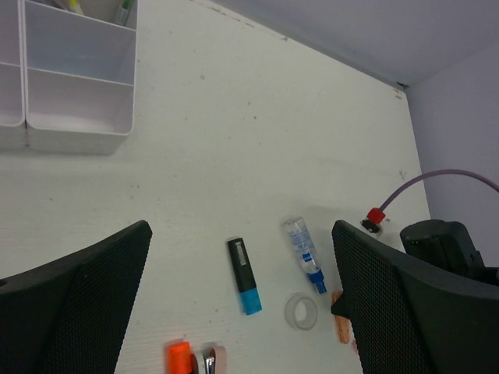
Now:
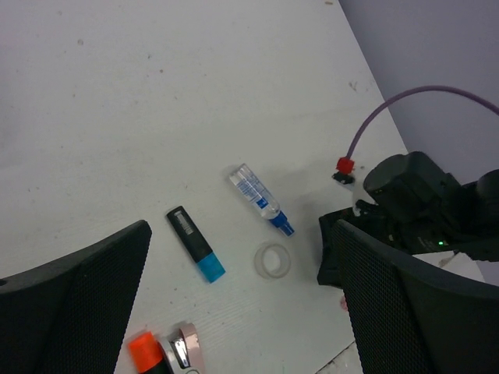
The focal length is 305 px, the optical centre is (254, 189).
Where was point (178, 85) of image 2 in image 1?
[264, 133]
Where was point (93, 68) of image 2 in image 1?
[206, 101]
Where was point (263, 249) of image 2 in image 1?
[297, 299]
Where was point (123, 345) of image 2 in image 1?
[162, 347]
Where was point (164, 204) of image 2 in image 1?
[227, 232]
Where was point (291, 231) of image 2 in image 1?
[324, 291]
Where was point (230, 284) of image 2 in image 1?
[261, 321]
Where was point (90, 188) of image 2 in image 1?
[176, 199]
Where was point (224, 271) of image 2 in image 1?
[260, 308]
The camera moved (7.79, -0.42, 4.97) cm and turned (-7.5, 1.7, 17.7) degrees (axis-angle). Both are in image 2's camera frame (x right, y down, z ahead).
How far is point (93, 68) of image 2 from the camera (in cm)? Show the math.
Match in image 1: (206, 101)
Lens distortion: small
Corrected for the turn = (206, 101) rotated by (7.5, -1.7, -17.7) degrees = (162, 77)
Parallax in x = 162 - 93 = 69 px
Pixels from centre = 162 - 254 = -92 px
Depth = (focal length * move right - pixels from centre * move ahead) / parallax = (305 * 7.79 - (-92) * 4.97) / 69 = (2375.95 - (-457.24)) / 69 = 2833.19 / 69 = 41.1 cm
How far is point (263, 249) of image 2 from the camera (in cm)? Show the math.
Match in image 1: (297, 299)
Lens distortion: small
Corrected for the turn = (297, 299) rotated by (7.5, -1.7, -17.7) degrees = (311, 240)
Parallax in x = 311 - 263 = 48 px
Pixels from centre = 311 - 254 = 57 px
Depth = (focal length * move right - pixels from centre * move ahead) / parallax = (305 * 7.79 - 57 * 4.97) / 48 = (2375.95 - 283.29) / 48 = 2092.66 / 48 = 43.6 cm
